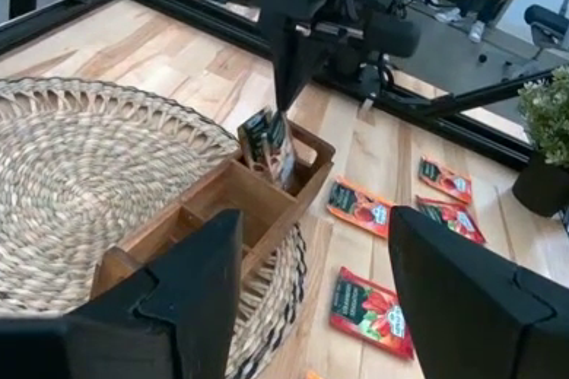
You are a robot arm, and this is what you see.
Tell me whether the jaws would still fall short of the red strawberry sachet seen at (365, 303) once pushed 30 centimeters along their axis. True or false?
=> False.
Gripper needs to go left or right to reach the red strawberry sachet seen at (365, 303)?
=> Going by the photo, right.
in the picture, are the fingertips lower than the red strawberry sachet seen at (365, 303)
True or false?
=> False.
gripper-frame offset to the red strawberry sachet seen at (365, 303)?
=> Go 6.8 centimeters to the right, 21.4 centimeters down and 24.6 centimeters forward.
